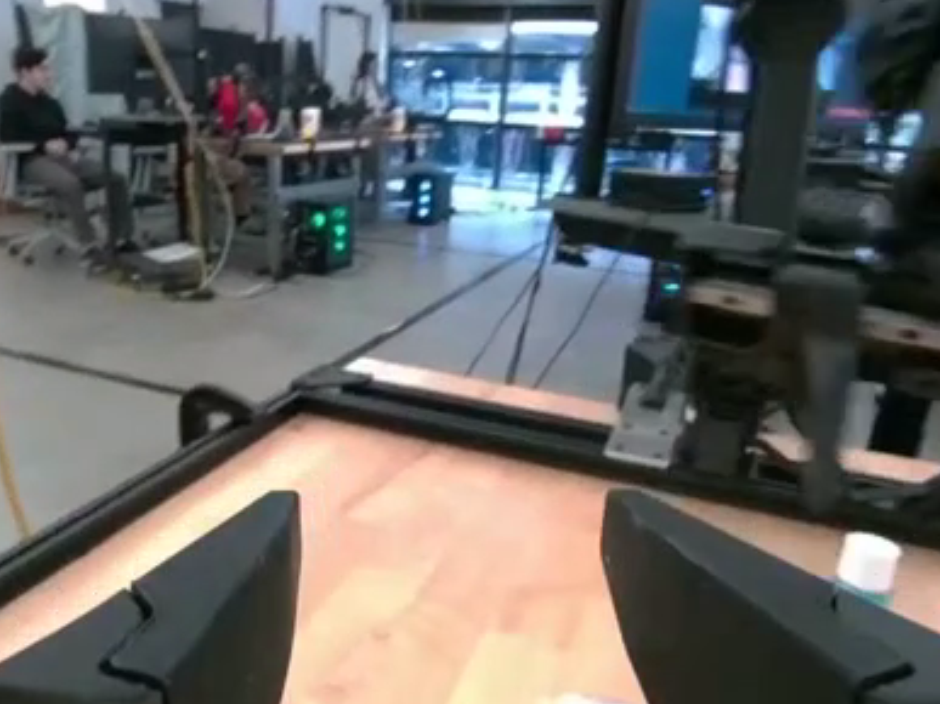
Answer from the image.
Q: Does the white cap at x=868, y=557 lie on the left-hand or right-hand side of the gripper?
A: Right, judging by the image.
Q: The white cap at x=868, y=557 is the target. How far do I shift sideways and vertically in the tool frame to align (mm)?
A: Move the gripper 226 millimetres to the right and 153 millimetres down.
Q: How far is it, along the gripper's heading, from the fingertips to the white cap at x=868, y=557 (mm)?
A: 228 millimetres in the pointing direction.
